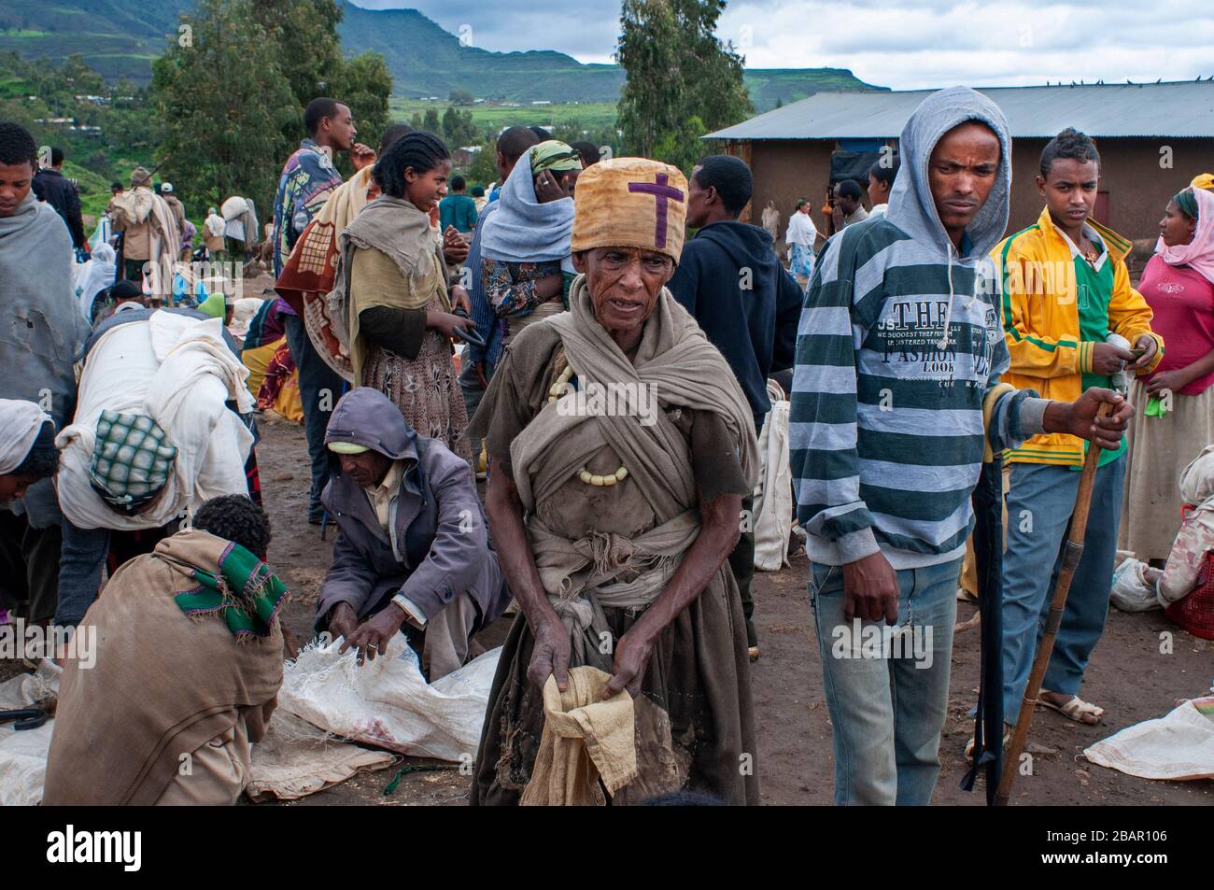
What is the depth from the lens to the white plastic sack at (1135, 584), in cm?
577.7
